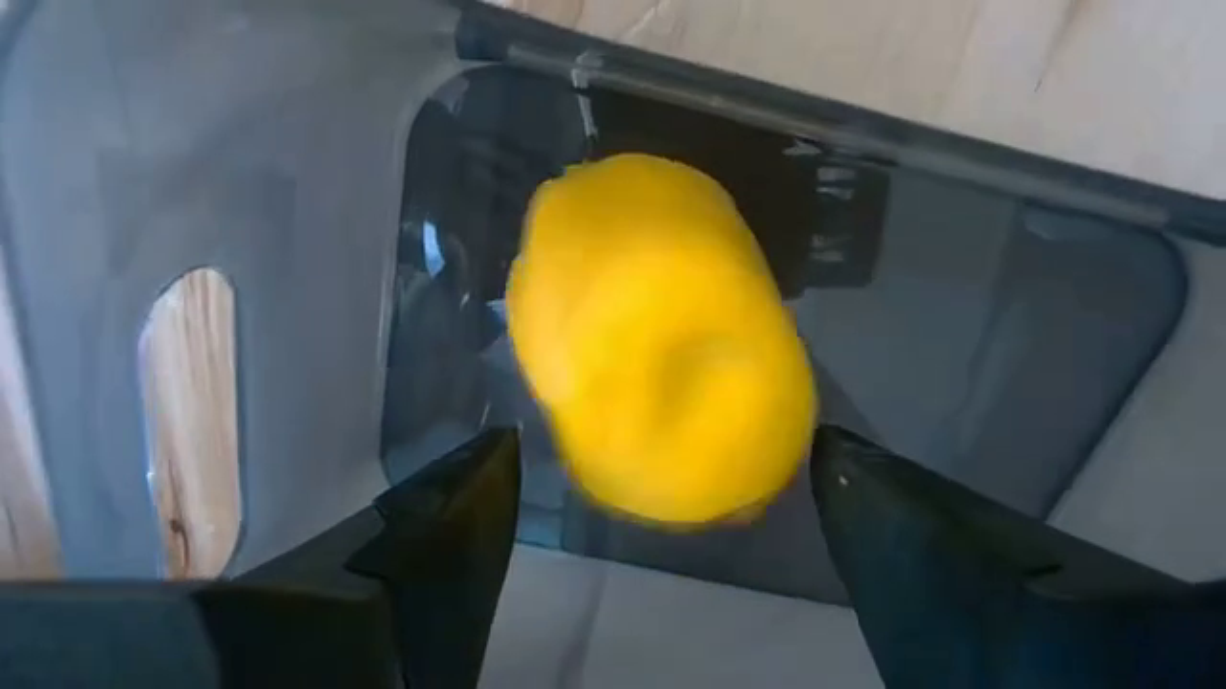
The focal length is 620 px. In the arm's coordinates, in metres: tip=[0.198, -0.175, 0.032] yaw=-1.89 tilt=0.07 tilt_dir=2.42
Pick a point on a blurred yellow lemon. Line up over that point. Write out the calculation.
Blurred yellow lemon: at (661, 335)
Going straight down, the gripper lands at: (674, 457)
Gap right in the picture: about -0.003 m
Gap up in the picture: about 0.025 m
Picture right, in the arm's axes = (cos(yaw), sin(yaw)) = (cos(-1.89), sin(-1.89)) = (-0.314, -0.949)
Picture up, in the arm's axes = (-sin(yaw), cos(yaw)) = (0.949, -0.314)
Move = gap right * picture right + gap up * picture up = -0.003 * (-0.314, -0.949) + 0.025 * (0.949, -0.314) = (0.025, -0.005) m
Target = tip + move = (0.198, -0.175) + (0.025, -0.005) = (0.223, -0.180) m
Distance to move = sqrt(0.025^2 + (-0.005)^2) = 0.025 m
Lined up before the move (within 0.02 m)? 0.025 >= 0.02, so no
